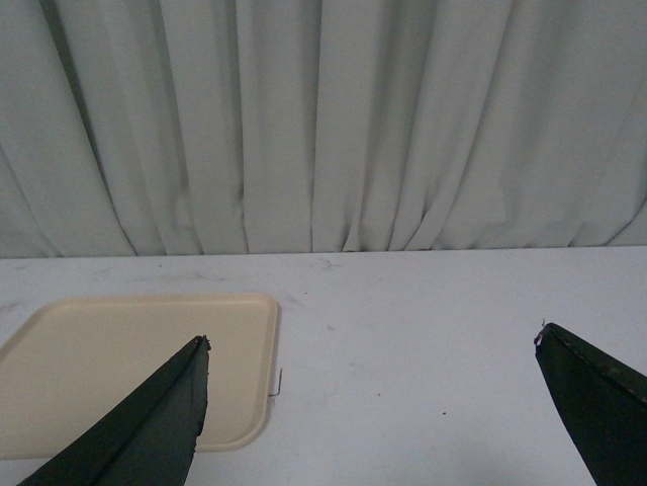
farther object (the point at (x=281, y=314) | the point at (x=193, y=438))	the point at (x=281, y=314)
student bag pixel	not in this picture
the plate at (x=121, y=354) depth	466 millimeters
